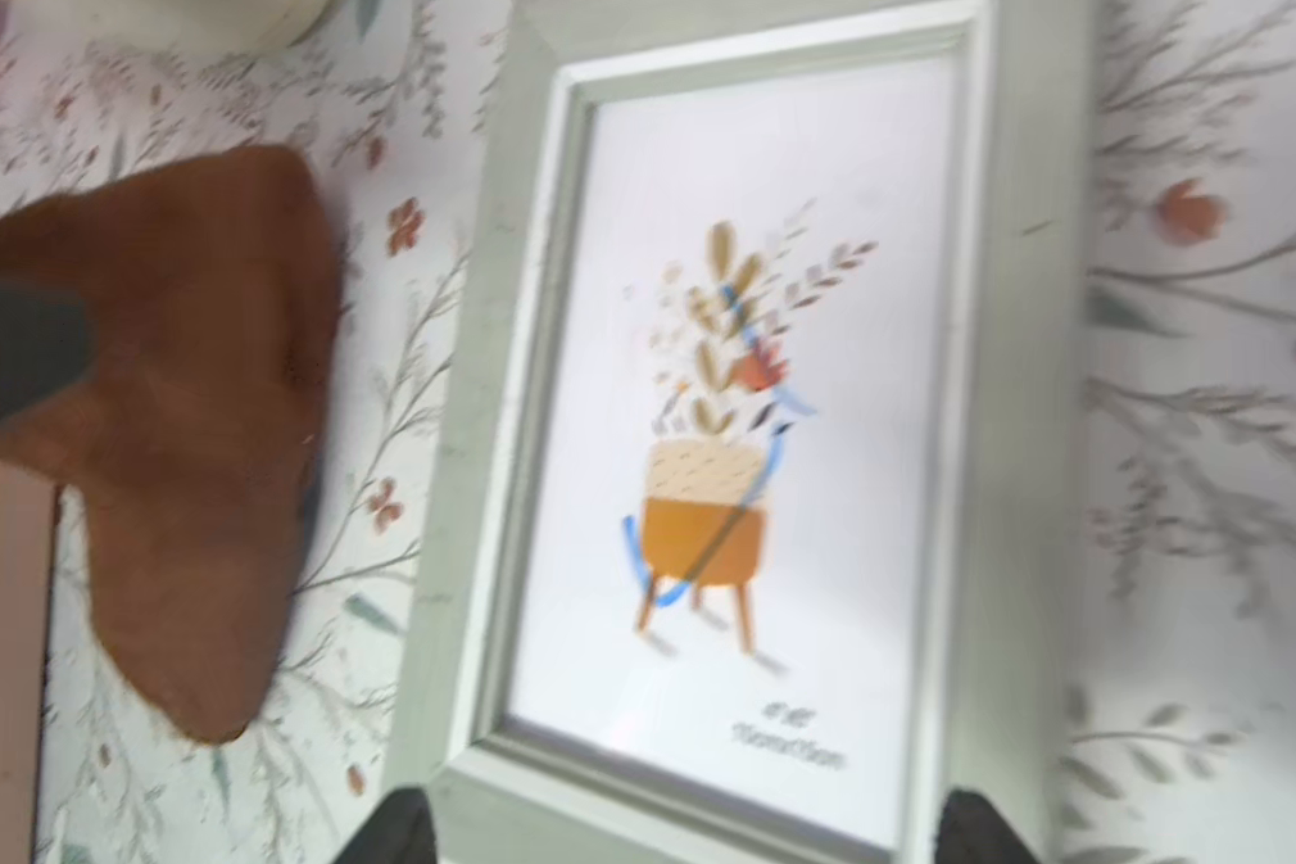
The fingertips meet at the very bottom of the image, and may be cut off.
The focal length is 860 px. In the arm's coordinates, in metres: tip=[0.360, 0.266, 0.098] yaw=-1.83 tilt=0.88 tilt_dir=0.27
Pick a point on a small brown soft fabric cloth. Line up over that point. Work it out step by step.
Small brown soft fabric cloth: at (194, 256)
Going straight down, the gripper lands at: (916, 751)
Error right in the picture ≈ -0.184 m
Error up in the picture ≈ 0.112 m
Picture right, in the arm's axes = (cos(yaw), sin(yaw)) = (cos(-1.83), sin(-1.83)) = (-0.256, -0.967)
Picture up, in the arm's axes = (-sin(yaw), cos(yaw)) = (0.967, -0.256)
Move = error right * picture right + error up * picture up = -0.184 * (-0.256, -0.967) + 0.112 * (0.967, -0.256) = (0.155, 0.149) m
Target = tip + move = (0.360, 0.266) + (0.155, 0.149) = (0.515, 0.415) m
Distance to move = sqrt(0.155^2 + 0.149^2) = 0.215 m
Lined up to begin with (within 0.02 m)? 0.215 >= 0.02, so no
